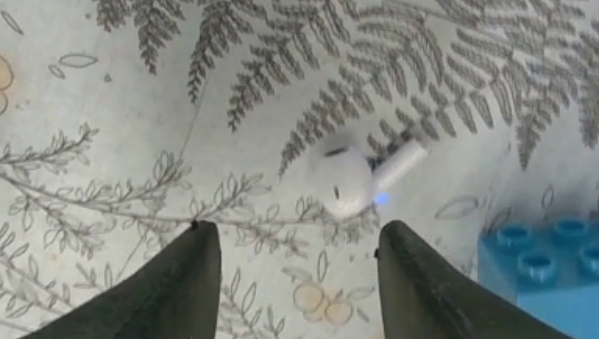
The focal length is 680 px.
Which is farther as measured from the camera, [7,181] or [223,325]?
[223,325]

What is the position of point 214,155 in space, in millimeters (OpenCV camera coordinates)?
(-23, -4, 181)

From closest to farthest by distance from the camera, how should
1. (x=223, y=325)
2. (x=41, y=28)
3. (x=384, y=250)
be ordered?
(x=384, y=250)
(x=41, y=28)
(x=223, y=325)

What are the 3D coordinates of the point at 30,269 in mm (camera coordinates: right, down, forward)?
(-76, 28, 190)

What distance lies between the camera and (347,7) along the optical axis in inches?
6.64

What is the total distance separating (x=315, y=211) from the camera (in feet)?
0.620

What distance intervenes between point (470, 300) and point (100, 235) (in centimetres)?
12.2

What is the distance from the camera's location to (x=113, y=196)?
0.184 meters

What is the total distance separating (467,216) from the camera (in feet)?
0.630

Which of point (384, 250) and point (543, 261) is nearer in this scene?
point (384, 250)

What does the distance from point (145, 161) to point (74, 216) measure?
1.02 inches

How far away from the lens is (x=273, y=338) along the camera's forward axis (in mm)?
203

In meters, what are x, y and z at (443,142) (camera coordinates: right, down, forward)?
(0.039, -0.007, 0.184)

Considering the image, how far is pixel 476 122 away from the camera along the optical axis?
18.2 cm

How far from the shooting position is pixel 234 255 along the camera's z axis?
0.192 metres

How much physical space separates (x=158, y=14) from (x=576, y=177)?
12.2cm

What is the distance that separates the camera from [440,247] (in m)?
0.195

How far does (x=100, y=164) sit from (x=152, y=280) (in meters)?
0.084

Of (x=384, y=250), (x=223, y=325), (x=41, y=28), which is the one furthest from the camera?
(x=223, y=325)

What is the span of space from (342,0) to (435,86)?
0.111ft

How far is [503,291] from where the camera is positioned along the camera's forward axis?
0.179 metres
